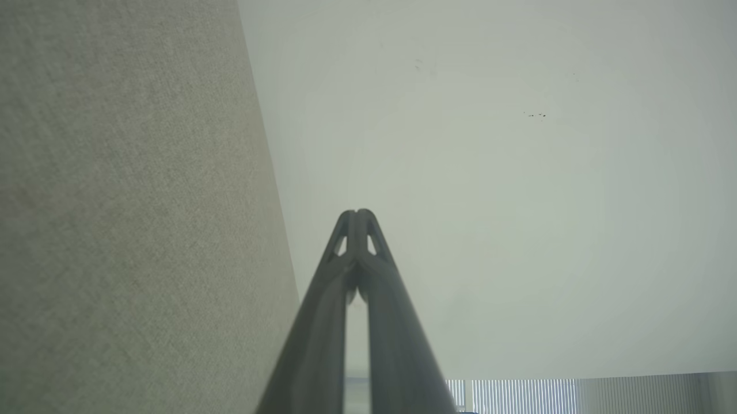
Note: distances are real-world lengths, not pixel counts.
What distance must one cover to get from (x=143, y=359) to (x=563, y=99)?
658 millimetres

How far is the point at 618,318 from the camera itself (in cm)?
69.9

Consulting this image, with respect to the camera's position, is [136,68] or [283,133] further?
[283,133]

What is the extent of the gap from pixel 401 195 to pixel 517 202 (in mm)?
246

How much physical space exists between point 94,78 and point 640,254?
0.925m

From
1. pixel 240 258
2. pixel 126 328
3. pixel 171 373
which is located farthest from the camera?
pixel 240 258

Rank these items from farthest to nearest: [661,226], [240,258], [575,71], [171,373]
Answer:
[661,226], [575,71], [240,258], [171,373]

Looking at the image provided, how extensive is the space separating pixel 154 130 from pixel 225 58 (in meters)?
0.134

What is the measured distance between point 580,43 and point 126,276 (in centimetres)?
66.0

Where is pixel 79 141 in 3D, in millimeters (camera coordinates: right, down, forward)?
(-139, -26, 132)

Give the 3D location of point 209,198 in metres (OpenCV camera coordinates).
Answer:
(-0.134, 0.003, 0.241)

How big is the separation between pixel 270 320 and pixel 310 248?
306mm

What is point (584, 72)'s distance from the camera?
0.480m

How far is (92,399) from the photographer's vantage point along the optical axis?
13.6cm

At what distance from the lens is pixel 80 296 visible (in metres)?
0.132

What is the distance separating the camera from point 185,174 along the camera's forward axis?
210mm

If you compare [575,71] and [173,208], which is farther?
[575,71]

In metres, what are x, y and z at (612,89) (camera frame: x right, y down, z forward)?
(0.438, -0.187, 0.485)

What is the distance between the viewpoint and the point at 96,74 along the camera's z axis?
140 millimetres

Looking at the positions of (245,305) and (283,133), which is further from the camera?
(283,133)

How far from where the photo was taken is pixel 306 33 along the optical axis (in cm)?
49.1

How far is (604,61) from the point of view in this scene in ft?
1.537

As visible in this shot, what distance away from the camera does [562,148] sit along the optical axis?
538mm
